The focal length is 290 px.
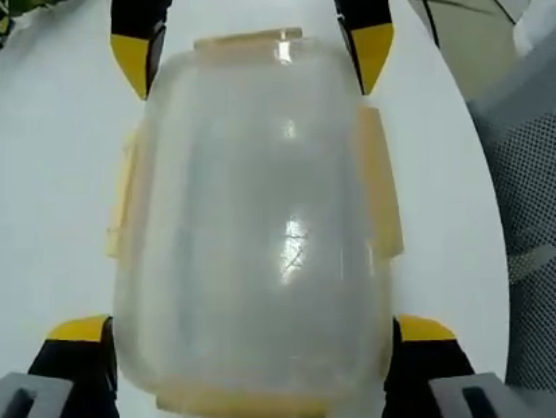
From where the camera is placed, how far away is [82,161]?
212 millimetres

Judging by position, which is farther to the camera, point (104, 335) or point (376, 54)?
point (376, 54)

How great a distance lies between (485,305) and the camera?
0.472 feet

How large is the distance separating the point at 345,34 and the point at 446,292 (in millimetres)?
158

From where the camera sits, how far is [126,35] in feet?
0.33

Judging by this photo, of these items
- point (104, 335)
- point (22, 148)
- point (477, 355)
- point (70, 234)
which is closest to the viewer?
point (104, 335)

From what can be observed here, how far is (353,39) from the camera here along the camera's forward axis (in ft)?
0.36

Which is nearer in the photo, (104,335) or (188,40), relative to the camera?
(104,335)

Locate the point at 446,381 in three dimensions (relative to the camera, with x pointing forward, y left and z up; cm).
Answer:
(6.1, -4.9, -5.1)

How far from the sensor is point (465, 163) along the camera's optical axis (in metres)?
0.17

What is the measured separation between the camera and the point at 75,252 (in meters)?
0.19

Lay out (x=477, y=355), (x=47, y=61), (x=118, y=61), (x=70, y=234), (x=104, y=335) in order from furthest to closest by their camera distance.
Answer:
(x=47, y=61)
(x=70, y=234)
(x=477, y=355)
(x=118, y=61)
(x=104, y=335)

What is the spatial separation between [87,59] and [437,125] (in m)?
0.39

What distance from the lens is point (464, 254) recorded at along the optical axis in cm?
15.7

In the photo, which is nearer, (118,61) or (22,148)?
(118,61)

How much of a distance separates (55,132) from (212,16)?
0.710ft

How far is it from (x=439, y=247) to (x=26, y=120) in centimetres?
46.6

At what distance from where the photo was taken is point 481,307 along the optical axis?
0.14 metres

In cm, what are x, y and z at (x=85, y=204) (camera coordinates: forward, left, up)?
(19.8, 15.9, 0.0)

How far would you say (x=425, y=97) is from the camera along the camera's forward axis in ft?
0.64

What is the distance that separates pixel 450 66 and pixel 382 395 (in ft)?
5.30

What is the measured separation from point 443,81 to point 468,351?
0.695 ft

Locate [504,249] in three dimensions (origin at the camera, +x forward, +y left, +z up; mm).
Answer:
(153, -160, -32)
